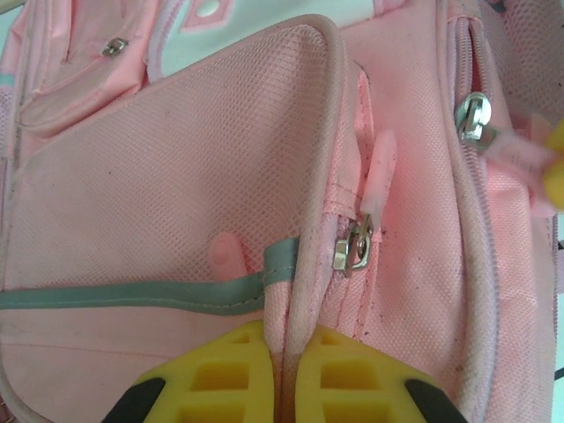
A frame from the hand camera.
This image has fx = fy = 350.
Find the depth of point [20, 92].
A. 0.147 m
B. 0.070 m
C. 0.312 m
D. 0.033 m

C

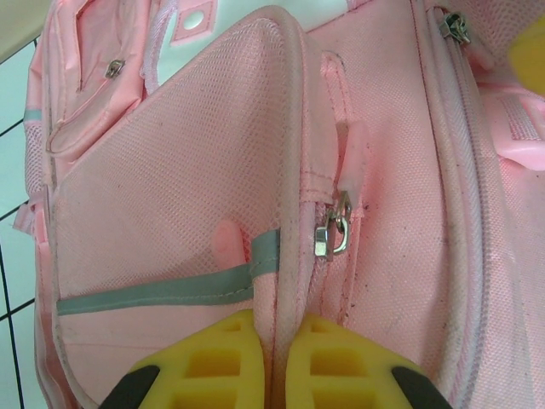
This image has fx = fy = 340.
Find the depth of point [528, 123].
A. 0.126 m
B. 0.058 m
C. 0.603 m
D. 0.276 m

A

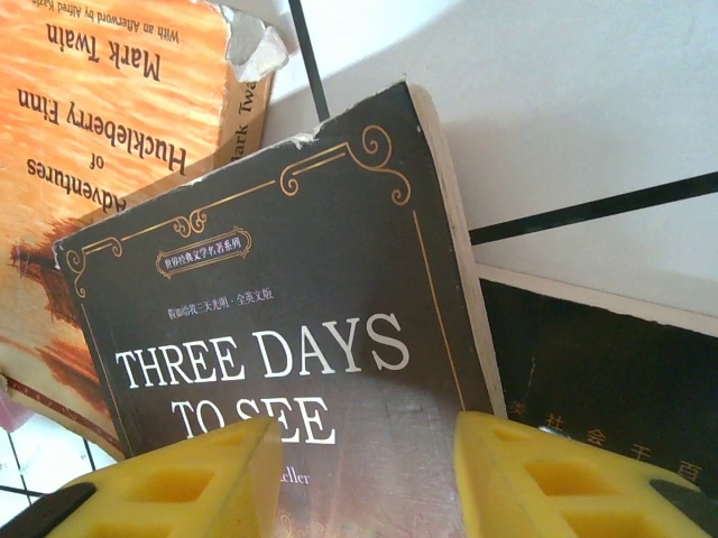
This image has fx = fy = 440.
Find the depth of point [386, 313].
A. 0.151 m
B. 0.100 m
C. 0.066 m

B

